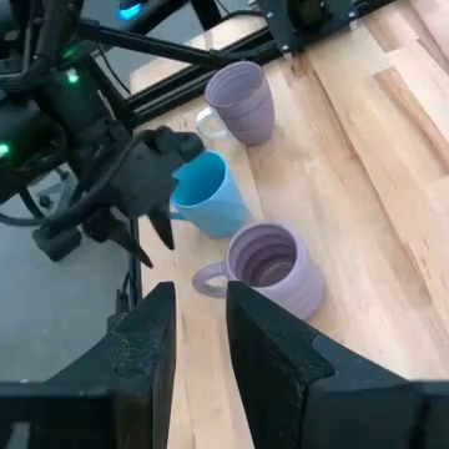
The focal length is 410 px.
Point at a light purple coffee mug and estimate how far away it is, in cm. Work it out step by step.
Pixel: (240, 101)
Edge pixels: (232, 137), (247, 61)
Apparent size = sqrt((247 - 232)^2 + (137 - 61)^2) = 77 px
Actual size ≈ 10.5 cm
Depth = focal length * actual size / apparent size = 410 * 10.5 / 77 = 55.9 cm
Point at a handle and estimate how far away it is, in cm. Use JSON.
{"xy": [215, 135], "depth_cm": 61.9}
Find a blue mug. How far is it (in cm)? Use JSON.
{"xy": [221, 222], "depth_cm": 53.2}
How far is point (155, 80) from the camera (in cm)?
83.6
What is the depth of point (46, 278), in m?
1.935
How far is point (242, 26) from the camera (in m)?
0.785
